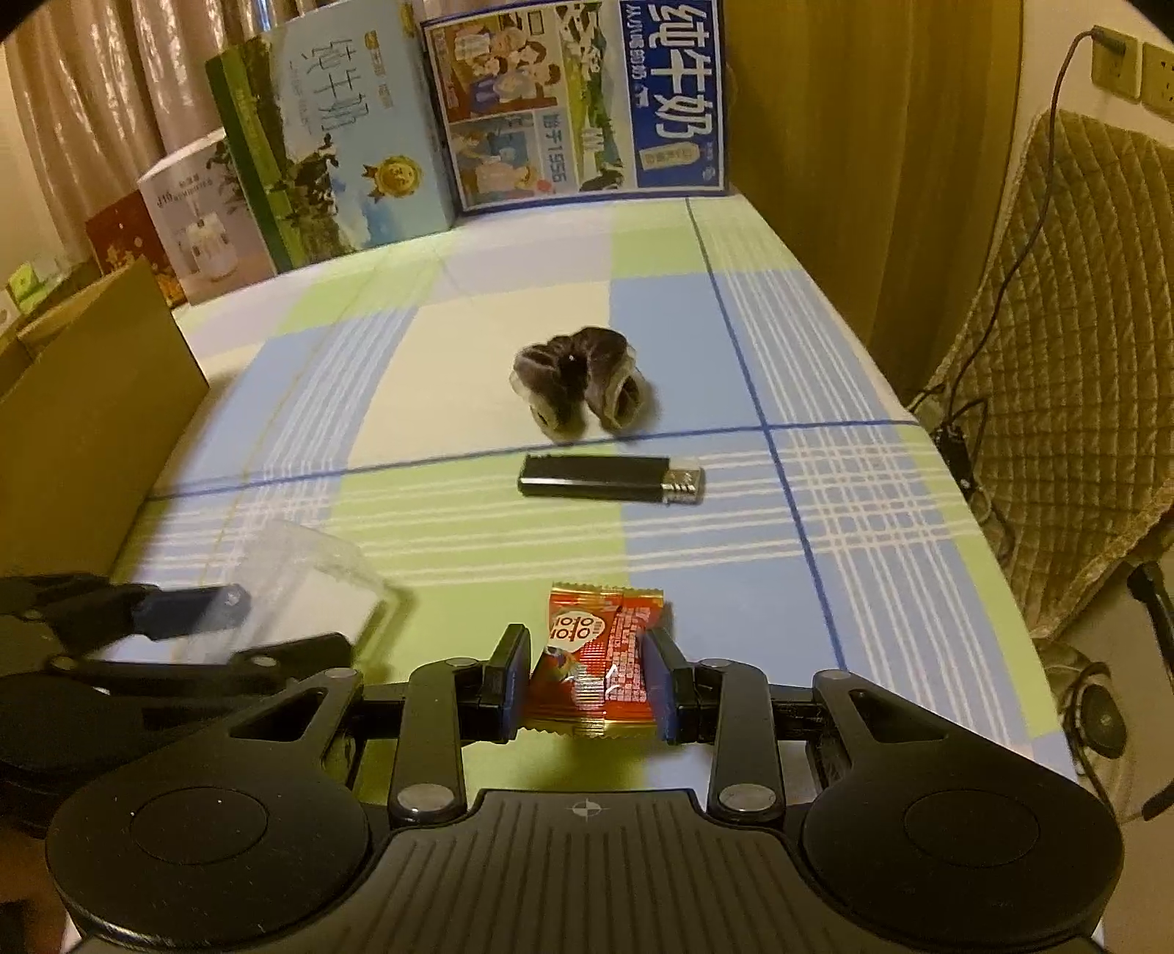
farther from camera: the red snack packet or the black lighter?
black lighter
What's the depth to the dark scrunchie, in cm? A rough figure will do. Leave out the unit.
26
What's the span of the black lighter along its longest direction, in cm? A rough figure will do. Leave out the unit.
9
